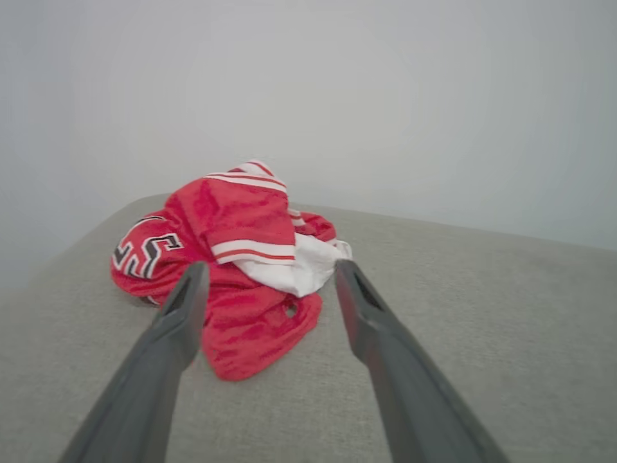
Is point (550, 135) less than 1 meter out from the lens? yes
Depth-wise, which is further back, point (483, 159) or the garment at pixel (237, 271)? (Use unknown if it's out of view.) point (483, 159)
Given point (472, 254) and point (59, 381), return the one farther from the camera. point (472, 254)
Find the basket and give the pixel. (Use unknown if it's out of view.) unknown
